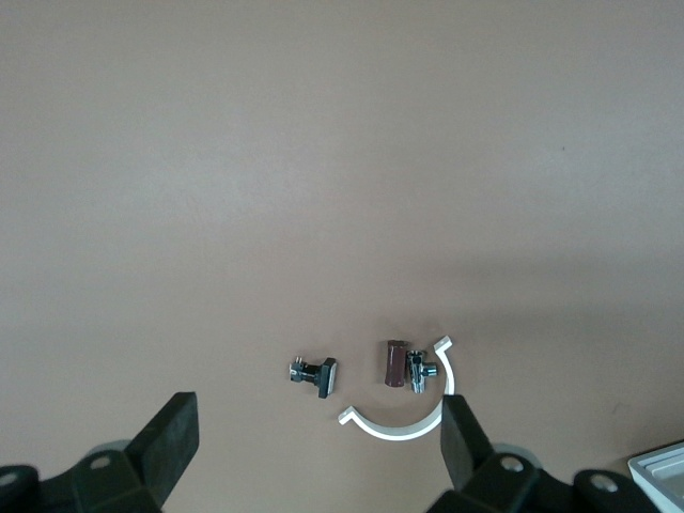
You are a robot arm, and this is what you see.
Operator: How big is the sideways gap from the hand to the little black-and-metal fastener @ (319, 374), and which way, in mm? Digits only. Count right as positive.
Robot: -28
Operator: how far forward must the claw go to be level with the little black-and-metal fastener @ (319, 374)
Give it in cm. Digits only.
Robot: 41.2
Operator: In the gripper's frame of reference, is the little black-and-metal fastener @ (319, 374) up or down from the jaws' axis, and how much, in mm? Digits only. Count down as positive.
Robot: 135
